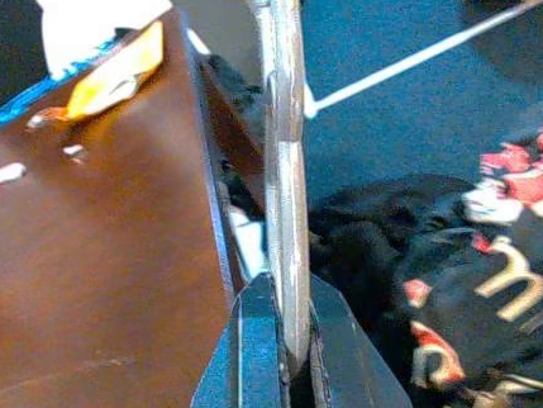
the point at (156, 60) distance from lens	53 cm
the point at (315, 407) depth (from camera)	7 cm
camera-to-point at (252, 188) distance	79 cm
depth of the point at (160, 63)	55 cm
the point at (222, 398) distance from lens	7 cm
